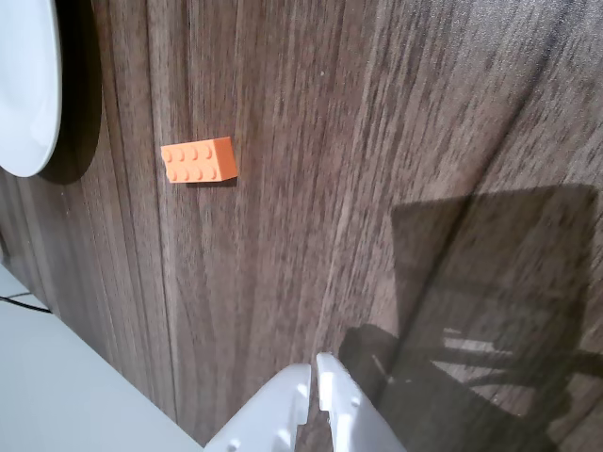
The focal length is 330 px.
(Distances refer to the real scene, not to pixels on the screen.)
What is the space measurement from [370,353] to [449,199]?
70 mm

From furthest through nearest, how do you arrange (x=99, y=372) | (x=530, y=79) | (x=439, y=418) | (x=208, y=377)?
1. (x=99, y=372)
2. (x=208, y=377)
3. (x=439, y=418)
4. (x=530, y=79)

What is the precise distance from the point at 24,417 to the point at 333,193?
1.163ft

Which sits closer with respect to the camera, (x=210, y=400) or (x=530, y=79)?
(x=530, y=79)

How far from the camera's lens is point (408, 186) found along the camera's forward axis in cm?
10.4

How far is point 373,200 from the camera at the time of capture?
11.2 centimetres

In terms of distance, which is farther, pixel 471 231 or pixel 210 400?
pixel 210 400

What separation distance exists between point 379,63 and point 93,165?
0.189 meters

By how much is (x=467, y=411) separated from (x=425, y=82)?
11.1 centimetres

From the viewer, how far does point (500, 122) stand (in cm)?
8.5

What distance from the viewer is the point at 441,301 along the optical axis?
0.110m

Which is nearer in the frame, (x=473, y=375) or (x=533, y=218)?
(x=533, y=218)

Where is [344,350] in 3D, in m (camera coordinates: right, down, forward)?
(0.030, 0.045, 0.143)

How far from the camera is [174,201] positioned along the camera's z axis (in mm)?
178

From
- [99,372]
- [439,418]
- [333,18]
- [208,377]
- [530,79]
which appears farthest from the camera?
[99,372]

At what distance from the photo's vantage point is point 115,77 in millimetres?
171

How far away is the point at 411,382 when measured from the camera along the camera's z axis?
0.127 m

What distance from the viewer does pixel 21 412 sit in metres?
0.301

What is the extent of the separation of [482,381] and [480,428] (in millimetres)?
20

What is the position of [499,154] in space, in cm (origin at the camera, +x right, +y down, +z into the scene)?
(6.0, -2.5, 8.7)

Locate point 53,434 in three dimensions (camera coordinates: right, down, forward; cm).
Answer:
(-19.5, 16.5, 28.7)

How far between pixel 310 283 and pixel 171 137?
0.323 ft

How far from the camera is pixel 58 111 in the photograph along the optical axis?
0.174 metres
